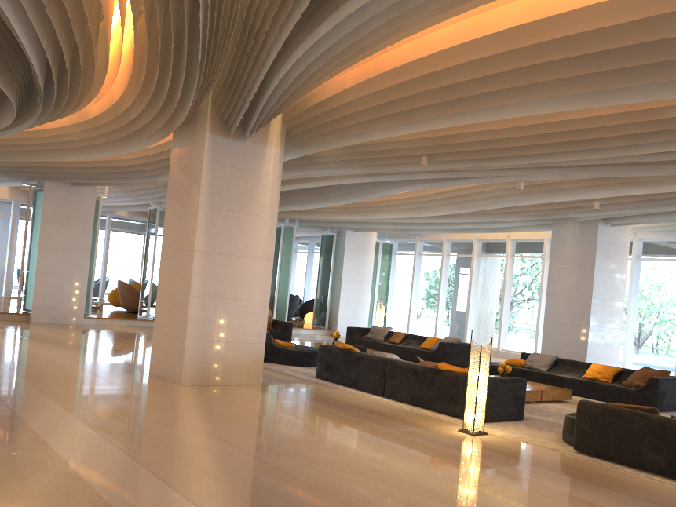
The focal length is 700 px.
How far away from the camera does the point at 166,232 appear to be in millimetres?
10702

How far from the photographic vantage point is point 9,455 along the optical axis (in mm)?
5479

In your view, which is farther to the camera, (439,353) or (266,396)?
(439,353)

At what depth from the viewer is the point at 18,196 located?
24063mm

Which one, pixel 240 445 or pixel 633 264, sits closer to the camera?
pixel 240 445

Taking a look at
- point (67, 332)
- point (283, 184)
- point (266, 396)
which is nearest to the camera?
point (266, 396)

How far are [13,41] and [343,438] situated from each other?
570 centimetres

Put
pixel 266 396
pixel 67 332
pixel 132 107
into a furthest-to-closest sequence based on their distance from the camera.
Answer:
pixel 67 332, pixel 132 107, pixel 266 396

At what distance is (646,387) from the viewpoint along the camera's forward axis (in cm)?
1120

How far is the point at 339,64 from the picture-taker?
738 cm

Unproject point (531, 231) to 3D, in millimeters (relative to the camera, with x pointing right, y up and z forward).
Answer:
(5526, 617, 19634)

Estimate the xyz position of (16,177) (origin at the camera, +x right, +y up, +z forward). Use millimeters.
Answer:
(-8046, 1883, 17972)

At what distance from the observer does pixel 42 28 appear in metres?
6.76

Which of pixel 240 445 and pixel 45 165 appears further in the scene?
pixel 45 165

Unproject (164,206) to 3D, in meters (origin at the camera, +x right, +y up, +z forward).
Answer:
(-4.88, 1.31, 20.00)

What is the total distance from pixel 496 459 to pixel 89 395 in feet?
15.8

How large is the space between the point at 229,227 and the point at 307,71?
3392 mm

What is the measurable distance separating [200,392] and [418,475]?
4.19 meters

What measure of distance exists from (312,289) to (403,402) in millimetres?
19516

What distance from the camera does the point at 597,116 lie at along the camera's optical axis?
27.0ft

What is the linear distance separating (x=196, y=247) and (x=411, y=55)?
4232 mm

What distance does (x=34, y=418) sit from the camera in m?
6.85

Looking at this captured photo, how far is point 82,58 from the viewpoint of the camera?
8.12 meters
